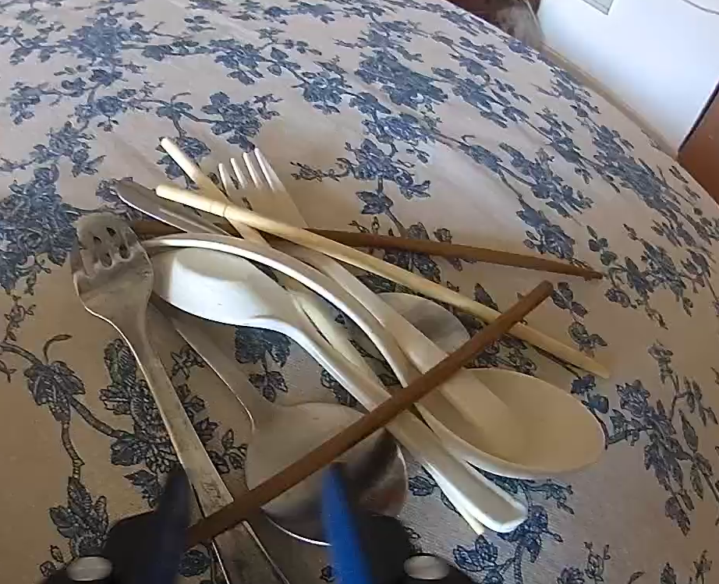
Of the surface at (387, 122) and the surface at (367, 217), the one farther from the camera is the surface at (387, 122).
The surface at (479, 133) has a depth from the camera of 26.6cm.
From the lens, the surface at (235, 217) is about 16.8cm away.
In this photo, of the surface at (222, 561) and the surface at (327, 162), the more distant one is the surface at (327, 162).
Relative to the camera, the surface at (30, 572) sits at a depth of 9.7cm.
